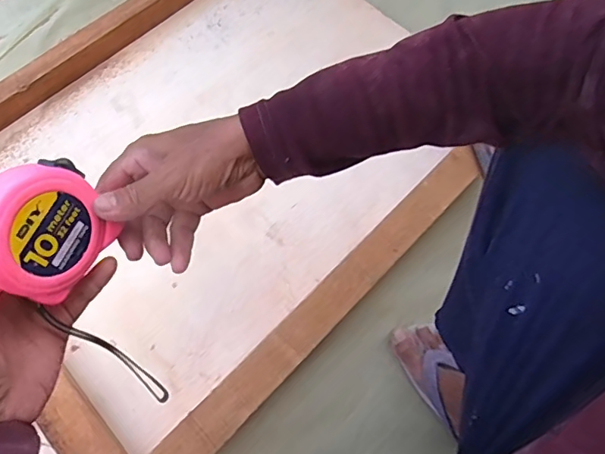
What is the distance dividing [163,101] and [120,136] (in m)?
0.092

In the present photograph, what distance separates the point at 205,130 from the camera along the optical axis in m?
0.331

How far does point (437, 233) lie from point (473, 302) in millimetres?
276

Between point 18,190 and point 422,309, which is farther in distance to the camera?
point 422,309

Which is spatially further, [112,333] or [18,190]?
[112,333]

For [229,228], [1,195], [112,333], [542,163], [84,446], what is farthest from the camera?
[229,228]

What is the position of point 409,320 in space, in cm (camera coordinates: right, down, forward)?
(13.9, 12.3, 73.4)

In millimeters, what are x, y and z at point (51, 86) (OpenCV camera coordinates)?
(-395, -220, 715)

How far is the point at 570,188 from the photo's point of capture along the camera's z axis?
33.4 cm

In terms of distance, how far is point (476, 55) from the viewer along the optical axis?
313 mm

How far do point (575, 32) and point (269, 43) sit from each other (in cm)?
62.2

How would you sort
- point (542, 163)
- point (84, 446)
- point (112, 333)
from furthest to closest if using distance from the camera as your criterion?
point (112, 333), point (84, 446), point (542, 163)

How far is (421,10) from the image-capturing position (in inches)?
40.81

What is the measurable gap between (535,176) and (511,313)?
11.4cm

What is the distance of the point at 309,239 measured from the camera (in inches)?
28.68

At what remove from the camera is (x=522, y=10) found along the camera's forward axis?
0.328m

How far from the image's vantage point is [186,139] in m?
0.325

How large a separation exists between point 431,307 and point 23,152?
0.646 meters

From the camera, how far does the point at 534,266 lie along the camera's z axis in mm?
384

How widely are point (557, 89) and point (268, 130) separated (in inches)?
6.75

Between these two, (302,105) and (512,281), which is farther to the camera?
(512,281)

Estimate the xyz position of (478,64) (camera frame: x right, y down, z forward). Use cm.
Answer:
(10.3, -10.0, 31.3)

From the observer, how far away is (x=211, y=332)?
663 mm
